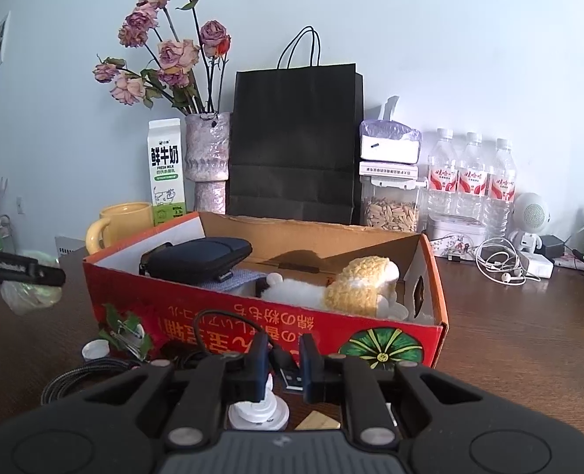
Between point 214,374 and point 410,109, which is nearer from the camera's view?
point 214,374

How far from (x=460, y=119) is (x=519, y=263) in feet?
1.001

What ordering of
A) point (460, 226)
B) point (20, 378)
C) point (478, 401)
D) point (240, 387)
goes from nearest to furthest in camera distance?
point (478, 401) < point (240, 387) < point (20, 378) < point (460, 226)

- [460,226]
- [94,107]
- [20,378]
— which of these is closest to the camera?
[20,378]

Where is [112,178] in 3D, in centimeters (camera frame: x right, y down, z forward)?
(-58.0, -20.0, 94.0)

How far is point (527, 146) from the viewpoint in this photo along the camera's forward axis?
0.529m

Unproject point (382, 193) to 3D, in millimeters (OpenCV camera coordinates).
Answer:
(158, -78, 557)

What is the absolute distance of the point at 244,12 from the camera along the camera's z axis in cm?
64.9

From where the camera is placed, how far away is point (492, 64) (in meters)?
0.509

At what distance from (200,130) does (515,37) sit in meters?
0.709

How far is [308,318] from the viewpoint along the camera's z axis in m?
0.213

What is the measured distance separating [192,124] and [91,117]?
57.3 cm

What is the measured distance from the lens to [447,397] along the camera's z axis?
70 millimetres

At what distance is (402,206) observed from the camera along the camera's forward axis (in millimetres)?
550

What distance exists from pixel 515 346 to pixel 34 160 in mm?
1682

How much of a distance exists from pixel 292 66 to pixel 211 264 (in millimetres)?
546

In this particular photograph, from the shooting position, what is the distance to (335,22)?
23.43 inches

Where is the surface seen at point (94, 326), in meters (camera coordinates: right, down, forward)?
(-0.211, 0.092, 0.295)

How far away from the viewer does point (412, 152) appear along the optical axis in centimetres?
51.0

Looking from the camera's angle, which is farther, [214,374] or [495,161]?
[495,161]

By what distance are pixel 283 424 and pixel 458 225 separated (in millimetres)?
456

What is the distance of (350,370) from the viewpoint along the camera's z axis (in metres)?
0.086
